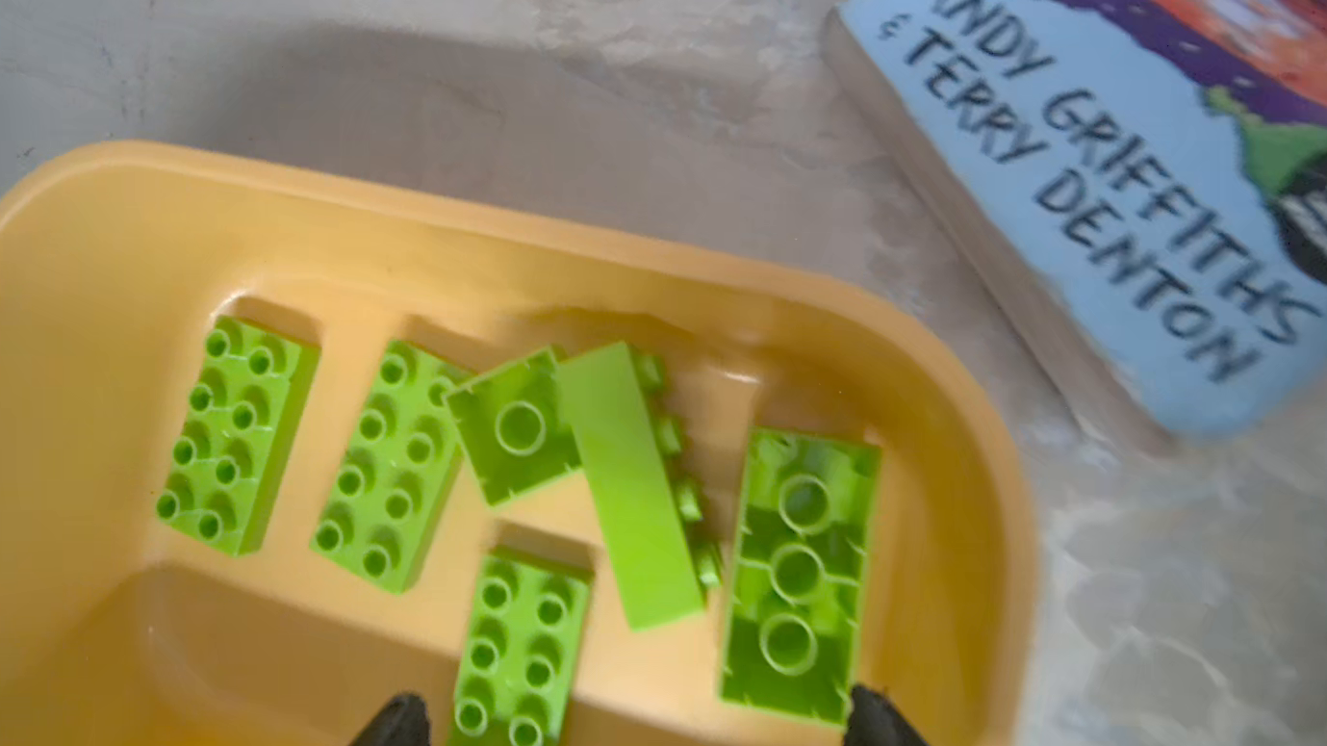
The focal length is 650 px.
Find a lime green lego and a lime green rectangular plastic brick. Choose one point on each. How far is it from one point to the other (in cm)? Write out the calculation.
Lime green lego: at (246, 400), depth: about 19.8 cm
Lime green rectangular plastic brick: at (528, 613), depth: about 18.5 cm
Offset in the image plane: about 10.5 cm
Depth offset = 19.8 - 18.5 = 1.3 cm
Total distance = sqrt(offset in the image plane^2 + depth offset^2) = sqrt(10.5^2 + 1.3^2) = 10.6 cm
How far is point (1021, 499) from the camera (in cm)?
11.4
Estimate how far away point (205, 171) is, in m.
0.145
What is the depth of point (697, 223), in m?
0.193
